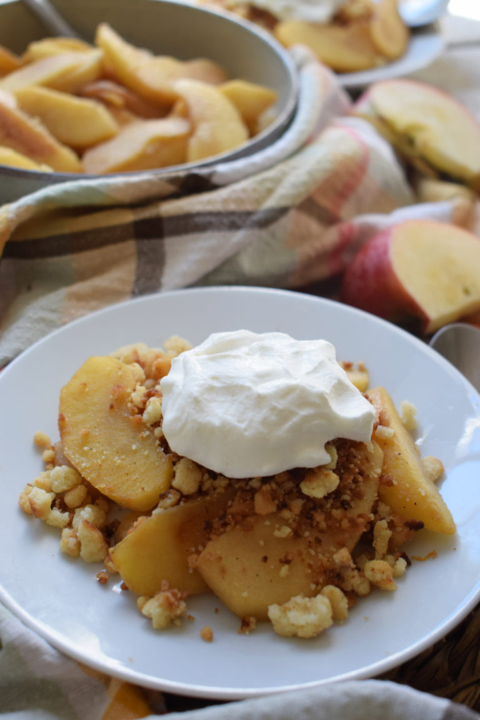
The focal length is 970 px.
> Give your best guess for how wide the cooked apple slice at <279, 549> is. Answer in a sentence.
From the image, the width of the cooked apple slice at <279, 549> is estimated at 1.3 inches.
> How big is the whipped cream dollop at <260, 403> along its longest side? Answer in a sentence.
The span of the whipped cream dollop at <260, 403> along its longest direction is 3.0 inches.
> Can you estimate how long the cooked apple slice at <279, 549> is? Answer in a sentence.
Taking its longest dimension, the cooked apple slice at <279, 549> measures about 2.6 inches.
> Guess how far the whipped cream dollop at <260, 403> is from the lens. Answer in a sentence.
The camera sees the whipped cream dollop at <260, 403> at a depth of 13.8 inches.
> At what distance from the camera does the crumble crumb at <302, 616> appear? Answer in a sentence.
The camera is separated from the crumble crumb at <302, 616> by 12.9 inches.
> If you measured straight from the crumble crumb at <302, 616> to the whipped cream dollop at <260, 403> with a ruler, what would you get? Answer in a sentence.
The real-world distance between the crumble crumb at <302, 616> and the whipped cream dollop at <260, 403> is approximately 3.0 inches.
